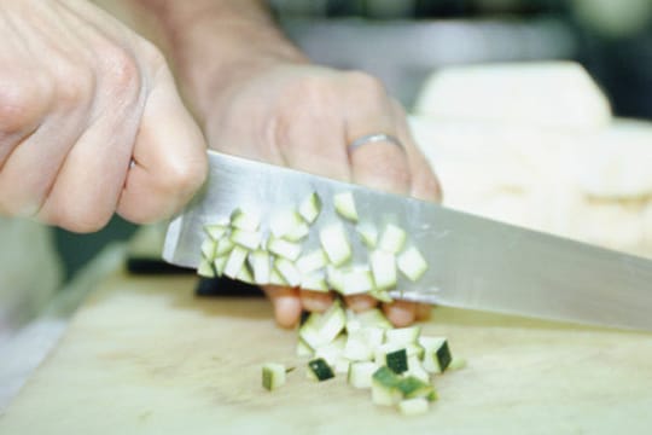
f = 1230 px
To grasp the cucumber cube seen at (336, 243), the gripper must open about 1.0 centimetres.
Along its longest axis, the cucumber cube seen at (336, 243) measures 1.5 centimetres.
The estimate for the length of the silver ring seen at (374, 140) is 2.0 centimetres.
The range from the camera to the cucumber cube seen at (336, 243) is 46.1 centimetres.
